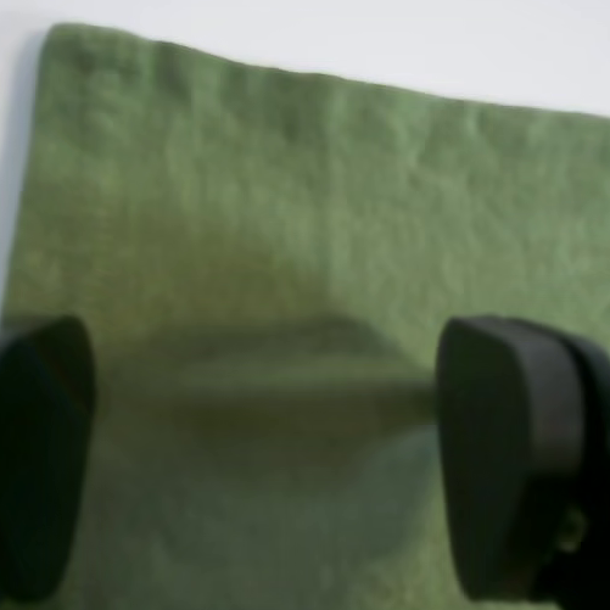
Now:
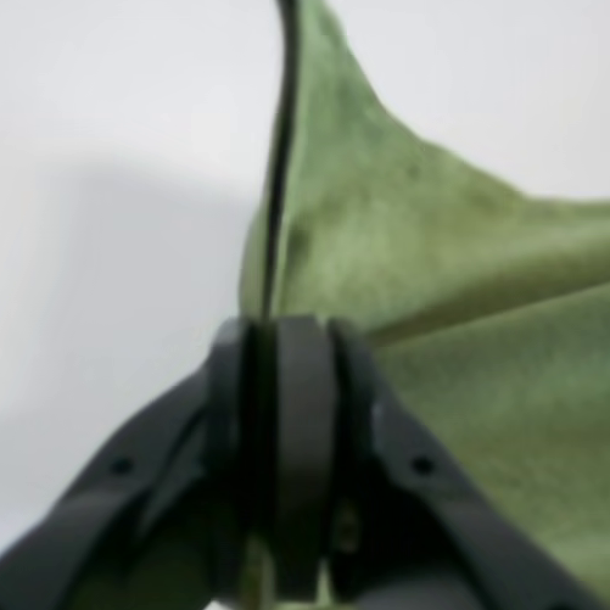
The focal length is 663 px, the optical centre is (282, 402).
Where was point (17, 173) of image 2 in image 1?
out of view
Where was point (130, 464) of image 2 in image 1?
on the gripper
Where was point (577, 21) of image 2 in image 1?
[583, 72]
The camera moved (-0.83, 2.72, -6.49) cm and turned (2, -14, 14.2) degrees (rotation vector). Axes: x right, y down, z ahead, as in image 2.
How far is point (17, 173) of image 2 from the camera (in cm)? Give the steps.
In image 1: out of view, so can't triangulate
Estimated depth ≈ 21.7 cm
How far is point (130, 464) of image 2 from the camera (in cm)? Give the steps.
In image 1: it moves with the camera, so can't triangulate
Estimated depth ≈ 8.6 cm
